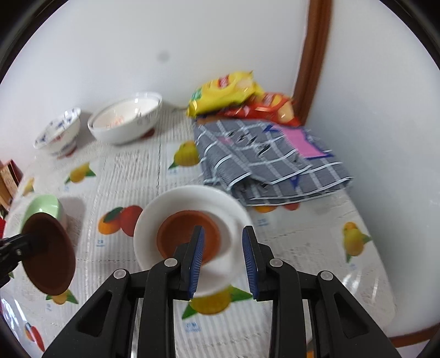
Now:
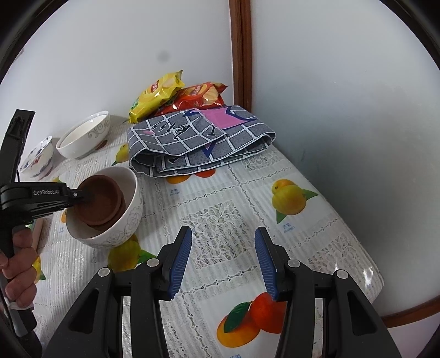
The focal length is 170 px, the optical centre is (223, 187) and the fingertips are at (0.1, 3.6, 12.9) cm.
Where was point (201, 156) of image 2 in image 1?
[289, 186]
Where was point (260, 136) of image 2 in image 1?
[344, 179]
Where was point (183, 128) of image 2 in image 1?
[264, 145]
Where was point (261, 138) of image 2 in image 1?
[343, 181]
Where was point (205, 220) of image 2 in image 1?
[297, 258]
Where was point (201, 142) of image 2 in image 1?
[288, 170]
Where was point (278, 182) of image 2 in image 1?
[347, 224]
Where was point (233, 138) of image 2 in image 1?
[317, 173]
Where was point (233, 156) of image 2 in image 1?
[317, 193]
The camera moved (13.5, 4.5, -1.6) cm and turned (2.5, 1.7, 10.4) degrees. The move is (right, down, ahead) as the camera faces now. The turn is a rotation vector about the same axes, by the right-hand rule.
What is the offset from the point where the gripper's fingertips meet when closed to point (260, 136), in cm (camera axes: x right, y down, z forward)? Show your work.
Match in image 1: (344, 179)
Lens distortion: too large to triangulate
Depth ≈ 26.4 cm
Right of the camera ≈ 6.1 cm
Down from the camera ≈ -8.4 cm
Offset = (right, down, depth) - fingertips = (6.1, -8.4, 26.4) - (0.1, 3.6, 12.9) = (6.0, -12.0, 13.5) cm
Would the fingertips close on that exact spot? no
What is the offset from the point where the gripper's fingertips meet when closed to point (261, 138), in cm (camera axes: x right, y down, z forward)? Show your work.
Match in image 1: (343, 181)
Lens distortion: too large to triangulate
Depth ≈ 28.7 cm
Right of the camera ≈ 6.6 cm
Down from the camera ≈ -8.6 cm
Offset = (right, down, depth) - fingertips = (6.6, -8.6, 28.7) - (0.1, 3.6, 12.9) = (6.5, -12.2, 15.8) cm
Would the fingertips close on that exact spot? no
